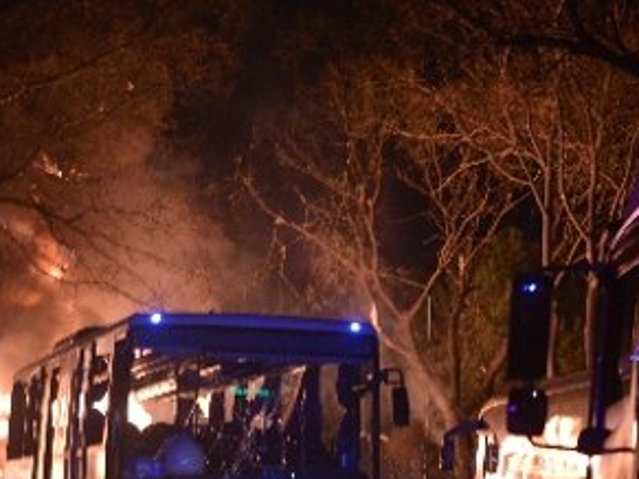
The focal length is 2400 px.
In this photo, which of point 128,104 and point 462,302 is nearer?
point 128,104

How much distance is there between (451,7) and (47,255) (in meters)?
14.8

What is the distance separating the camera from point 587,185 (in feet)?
119

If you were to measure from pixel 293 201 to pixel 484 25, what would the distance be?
70.8ft

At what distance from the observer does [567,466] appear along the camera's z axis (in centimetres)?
2642

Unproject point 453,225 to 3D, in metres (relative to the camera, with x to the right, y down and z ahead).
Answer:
(2.22, -0.23, 40.16)

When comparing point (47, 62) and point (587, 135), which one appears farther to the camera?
point (587, 135)

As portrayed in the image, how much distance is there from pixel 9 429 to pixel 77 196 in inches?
192

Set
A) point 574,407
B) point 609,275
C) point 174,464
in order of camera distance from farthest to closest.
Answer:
point 574,407 > point 174,464 > point 609,275

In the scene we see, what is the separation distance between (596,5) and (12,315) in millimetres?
26262

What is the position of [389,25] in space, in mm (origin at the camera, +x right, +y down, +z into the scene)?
(902, -2765, 31291)

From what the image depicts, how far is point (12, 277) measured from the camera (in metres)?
46.6

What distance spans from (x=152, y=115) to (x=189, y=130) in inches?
480

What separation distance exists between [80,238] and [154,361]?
1098 cm

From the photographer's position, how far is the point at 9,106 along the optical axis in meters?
31.1

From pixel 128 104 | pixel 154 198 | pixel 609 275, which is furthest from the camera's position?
pixel 154 198

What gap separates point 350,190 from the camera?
40.7 m

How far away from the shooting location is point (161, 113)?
32027 millimetres

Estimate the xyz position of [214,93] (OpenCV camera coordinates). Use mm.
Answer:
(-1675, -2319, 38196)

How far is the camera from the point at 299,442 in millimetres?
23106

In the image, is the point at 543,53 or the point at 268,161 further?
the point at 268,161

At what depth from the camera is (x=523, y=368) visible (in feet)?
32.5

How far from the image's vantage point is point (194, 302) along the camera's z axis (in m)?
41.1
